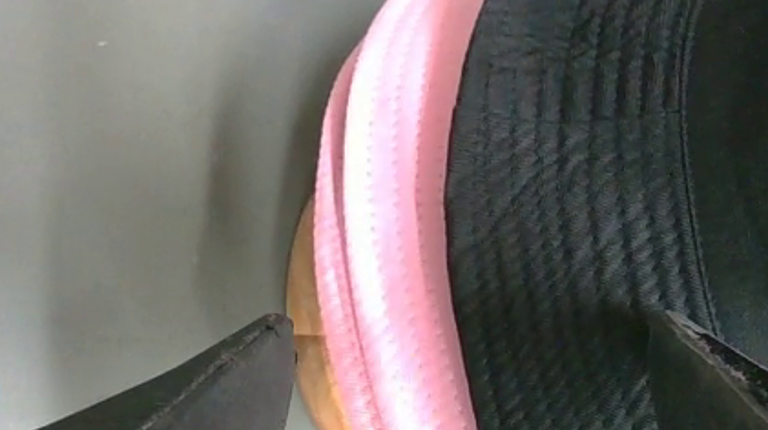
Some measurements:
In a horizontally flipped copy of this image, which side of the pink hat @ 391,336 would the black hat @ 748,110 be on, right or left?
left
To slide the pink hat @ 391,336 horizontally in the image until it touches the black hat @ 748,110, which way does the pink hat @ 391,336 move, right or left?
right
